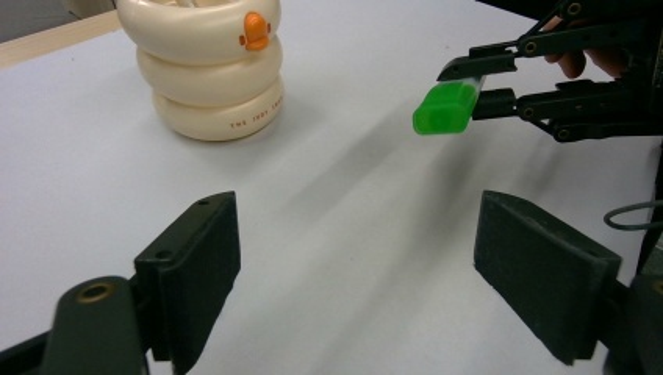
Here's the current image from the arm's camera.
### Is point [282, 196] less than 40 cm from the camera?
Yes.

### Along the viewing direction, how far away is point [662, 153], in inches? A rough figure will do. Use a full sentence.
In camera coordinates, point [662, 153] has a depth of 12 in.

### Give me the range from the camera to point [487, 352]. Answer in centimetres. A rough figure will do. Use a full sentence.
The estimated depth of point [487, 352] from the camera is 18 cm.

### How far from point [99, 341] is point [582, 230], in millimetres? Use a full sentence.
Measured in 3D, the distance from point [582, 230] to point [99, 341] is 283 mm.

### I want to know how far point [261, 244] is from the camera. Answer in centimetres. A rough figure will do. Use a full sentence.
Point [261, 244] appears at a camera distance of 21 cm.

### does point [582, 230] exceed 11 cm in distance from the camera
Yes.

